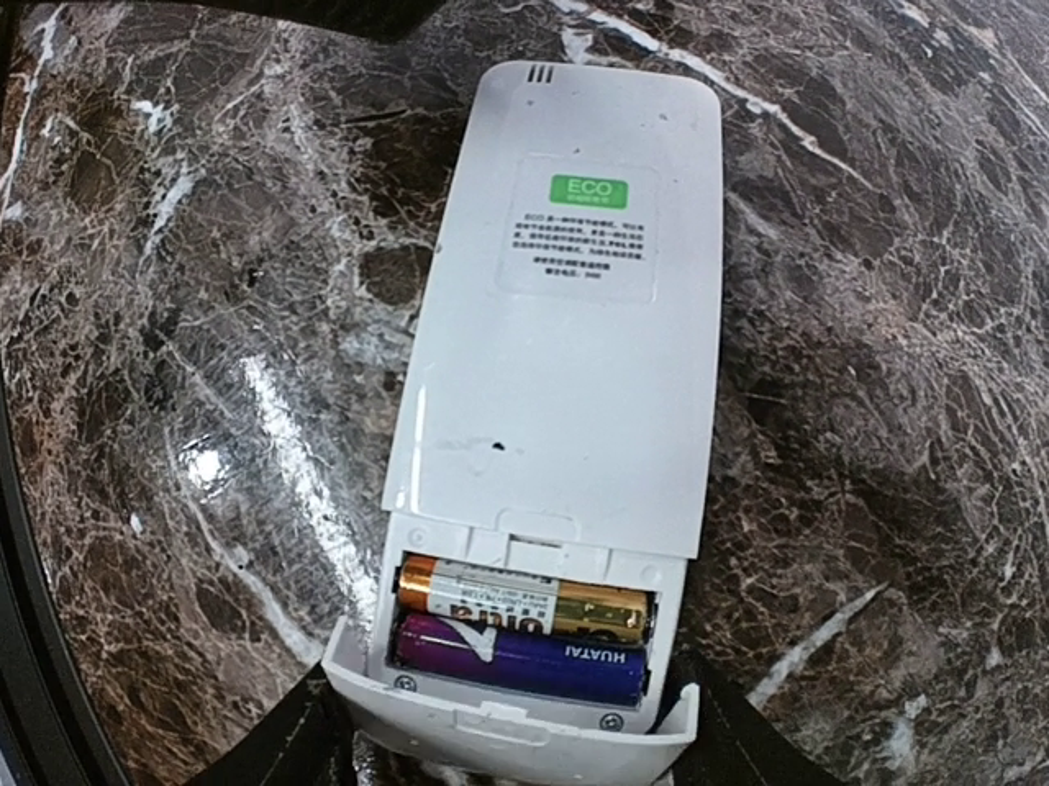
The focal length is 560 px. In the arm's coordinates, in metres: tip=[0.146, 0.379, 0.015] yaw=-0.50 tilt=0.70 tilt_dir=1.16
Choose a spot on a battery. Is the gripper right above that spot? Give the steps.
Battery: at (471, 593)
Spot straight below the gripper: (511, 678)
Offset right in the image ~ -0.006 m
Offset up in the image ~ 0.016 m
Image right, in the arm's axes = (cos(yaw), sin(yaw)) = (cos(-0.50), sin(-0.50)) = (0.878, -0.479)
Image up, in the arm's axes = (-sin(yaw), cos(yaw)) = (0.479, 0.878)
Move = offset right * image right + offset up * image up = -0.006 * (0.878, -0.479) + 0.016 * (0.479, 0.878) = (0.002, 0.017) m
Goal = tip + move = (0.146, 0.379) + (0.002, 0.017) = (0.148, 0.396) m
Distance to move = sqrt(0.002**2 + 0.017**2) = 0.017 m
Lined up (within 0.02 m)? 0.017 < 0.02, so yes
